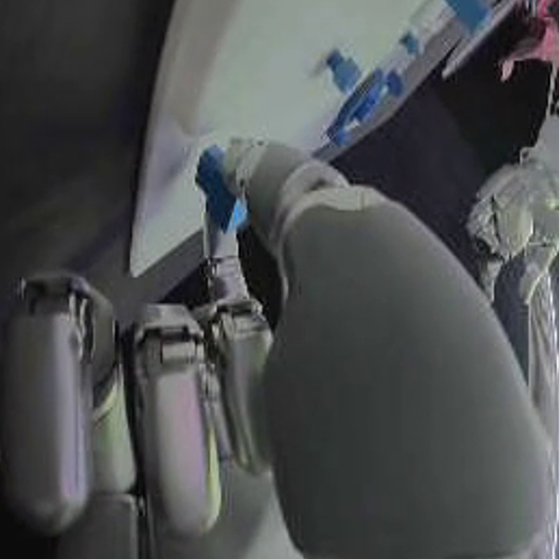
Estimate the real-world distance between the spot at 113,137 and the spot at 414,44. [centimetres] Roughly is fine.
27 centimetres
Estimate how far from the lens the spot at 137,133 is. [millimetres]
104 millimetres
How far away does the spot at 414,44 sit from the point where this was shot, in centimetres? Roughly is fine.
22 centimetres
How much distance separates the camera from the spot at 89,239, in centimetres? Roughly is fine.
13 centimetres
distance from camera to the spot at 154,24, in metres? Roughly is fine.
0.07 metres
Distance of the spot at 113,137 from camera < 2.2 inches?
No
